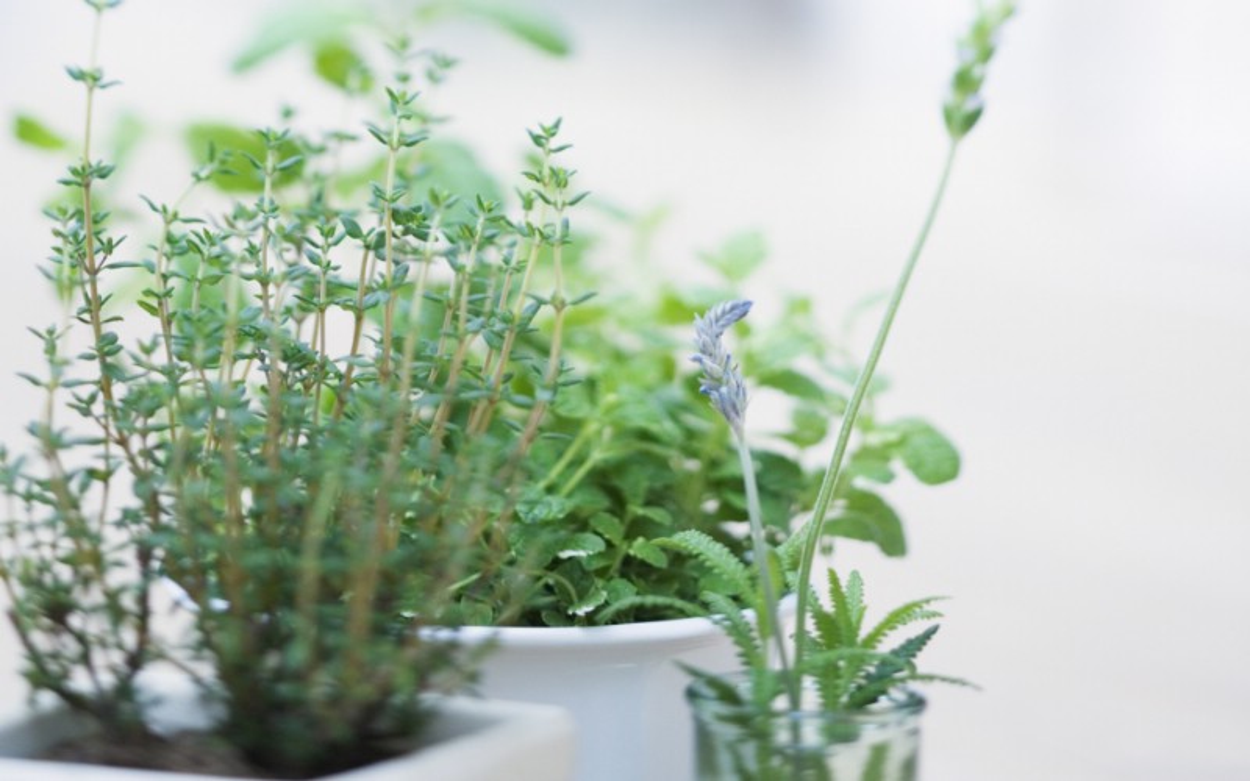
[request] How far does the green leaf located at (239, 147) extend at its longest? Roughly is fine.
[reply] 5 centimetres.
[request] Which has the larger distance to the camera, the green leaf located at (239, 147) or the thin green stem located at (855, 408)?
[reply] The green leaf.
[request] Can the hand, opened 1 centimetre, get around the green leaf located at (239, 147)?
[reply] No.
[request] From the image, estimate how long the glass jar rim located at (780, 709) really is. Roughly is fine.
[reply] 6 centimetres.
